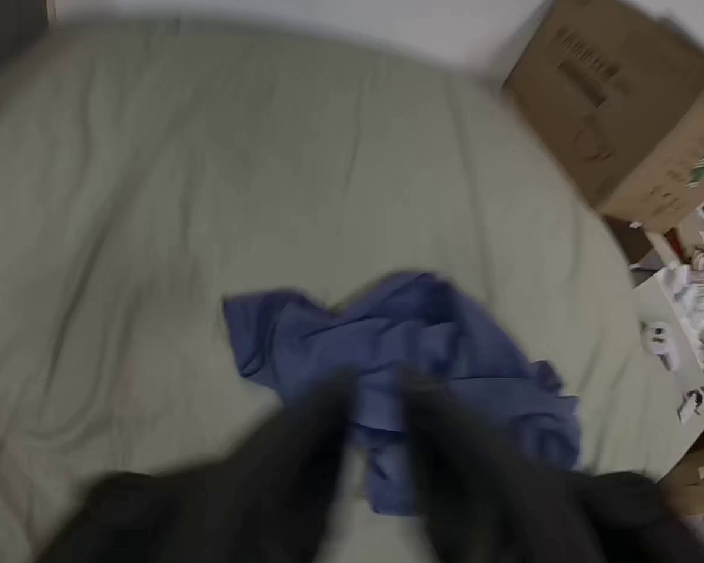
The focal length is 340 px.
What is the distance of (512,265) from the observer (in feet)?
1.463

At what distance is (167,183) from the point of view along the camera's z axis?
0.329 meters

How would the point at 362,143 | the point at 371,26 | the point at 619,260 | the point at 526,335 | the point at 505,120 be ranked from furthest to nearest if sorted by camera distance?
the point at 371,26 → the point at 505,120 → the point at 619,260 → the point at 362,143 → the point at 526,335

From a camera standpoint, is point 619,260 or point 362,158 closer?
point 362,158

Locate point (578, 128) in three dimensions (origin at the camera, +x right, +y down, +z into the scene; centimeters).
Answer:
(58.9, -37.9, 67.6)

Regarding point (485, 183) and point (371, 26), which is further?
point (371, 26)

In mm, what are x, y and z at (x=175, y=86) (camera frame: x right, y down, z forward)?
(-267, -274, 394)

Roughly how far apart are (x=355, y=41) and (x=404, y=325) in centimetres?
64.1

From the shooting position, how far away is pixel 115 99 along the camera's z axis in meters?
0.350

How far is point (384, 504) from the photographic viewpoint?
0.832 feet

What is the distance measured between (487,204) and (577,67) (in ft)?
2.046

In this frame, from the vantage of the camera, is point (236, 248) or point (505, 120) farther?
point (505, 120)

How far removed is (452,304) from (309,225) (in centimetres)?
17.9

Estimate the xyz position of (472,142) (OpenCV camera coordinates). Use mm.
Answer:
(223, -254, 557)

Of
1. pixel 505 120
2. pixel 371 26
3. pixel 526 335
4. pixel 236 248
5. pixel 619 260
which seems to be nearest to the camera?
pixel 236 248

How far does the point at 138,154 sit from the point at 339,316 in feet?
0.986

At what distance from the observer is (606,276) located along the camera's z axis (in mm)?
532

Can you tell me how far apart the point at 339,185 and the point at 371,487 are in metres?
0.332

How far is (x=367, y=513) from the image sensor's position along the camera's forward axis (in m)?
0.256

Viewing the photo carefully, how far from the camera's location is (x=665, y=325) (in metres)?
0.481

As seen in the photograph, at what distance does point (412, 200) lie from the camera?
1.420 feet

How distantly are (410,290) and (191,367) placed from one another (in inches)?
8.92

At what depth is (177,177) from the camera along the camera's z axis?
0.336 meters
